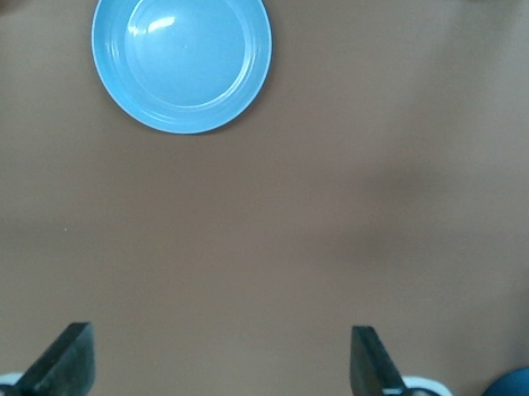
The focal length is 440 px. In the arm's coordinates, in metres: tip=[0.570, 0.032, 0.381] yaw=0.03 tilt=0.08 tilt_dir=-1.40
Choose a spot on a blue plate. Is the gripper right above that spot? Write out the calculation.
Blue plate: at (182, 39)
Going straight down, the gripper lands at: (240, 166)
Error right in the image ≈ -0.064 m
Error up in the image ≈ 0.151 m
Image right, in the arm's axes = (cos(yaw), sin(yaw)) = (cos(0.03), sin(0.03)) = (1.000, 0.030)
Image up, in the arm's axes = (-sin(yaw), cos(yaw)) = (-0.030, 1.000)
Move = error right × image right + error up × image up = -0.064 × (1.000, 0.030) + 0.151 × (-0.030, 1.000) = (-0.069, 0.149) m
Goal = tip + move = (0.570, 0.032) + (-0.069, 0.149) = (0.501, 0.181) m
Distance to move = √((-0.069)² + 0.149²) = 0.164 m
Lined up (within 0.02 m)? 0.164 ≥ 0.02, so no
